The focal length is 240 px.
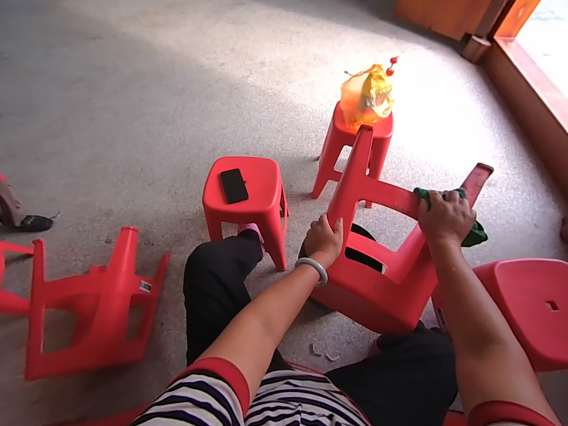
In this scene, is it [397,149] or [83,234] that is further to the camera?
[397,149]

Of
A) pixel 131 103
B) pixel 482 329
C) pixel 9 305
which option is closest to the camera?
pixel 482 329

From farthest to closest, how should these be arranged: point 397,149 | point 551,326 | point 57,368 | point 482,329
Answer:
point 397,149
point 57,368
point 551,326
point 482,329

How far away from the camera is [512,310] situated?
0.675 metres

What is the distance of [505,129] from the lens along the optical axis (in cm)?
180.8

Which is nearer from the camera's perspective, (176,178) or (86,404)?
(86,404)

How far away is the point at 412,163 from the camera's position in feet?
5.280

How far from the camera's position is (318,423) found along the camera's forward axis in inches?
10.99

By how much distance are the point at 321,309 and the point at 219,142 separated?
50.71 inches

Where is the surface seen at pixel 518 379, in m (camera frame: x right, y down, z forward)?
(0.277, 0.197, 0.282)

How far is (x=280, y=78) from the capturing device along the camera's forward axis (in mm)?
2181

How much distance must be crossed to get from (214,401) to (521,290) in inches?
35.57

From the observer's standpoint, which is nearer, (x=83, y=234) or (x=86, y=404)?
(x=86, y=404)

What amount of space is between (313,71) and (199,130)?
125.9 centimetres

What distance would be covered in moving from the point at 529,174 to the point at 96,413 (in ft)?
8.590

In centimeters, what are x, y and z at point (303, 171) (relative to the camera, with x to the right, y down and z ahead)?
(12.6, -27.7, 157.5)

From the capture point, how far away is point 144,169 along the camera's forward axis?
1.560 m

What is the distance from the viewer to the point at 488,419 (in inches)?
10.11

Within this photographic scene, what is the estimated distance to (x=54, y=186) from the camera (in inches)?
55.84

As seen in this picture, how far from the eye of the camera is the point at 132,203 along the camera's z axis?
56.11 inches

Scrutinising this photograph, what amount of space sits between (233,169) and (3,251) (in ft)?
3.686

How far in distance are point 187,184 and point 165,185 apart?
0.140 metres

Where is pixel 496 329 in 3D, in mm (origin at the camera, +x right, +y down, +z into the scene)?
(299, 164, 336)
